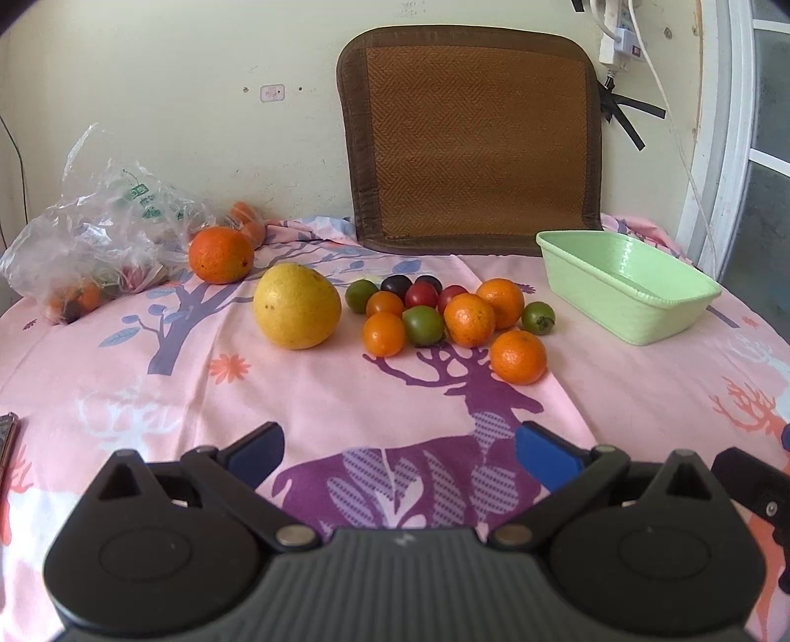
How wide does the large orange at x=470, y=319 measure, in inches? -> approx. 1.4 inches
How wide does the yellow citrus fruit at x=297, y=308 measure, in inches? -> approx. 2.4 inches
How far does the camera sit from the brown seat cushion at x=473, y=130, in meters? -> approx. 0.446 meters
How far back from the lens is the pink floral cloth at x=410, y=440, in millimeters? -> approx. 197 millimeters
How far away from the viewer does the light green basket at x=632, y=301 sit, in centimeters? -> approx. 25.2 centimeters
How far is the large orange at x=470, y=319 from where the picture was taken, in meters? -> approx. 0.250 meters
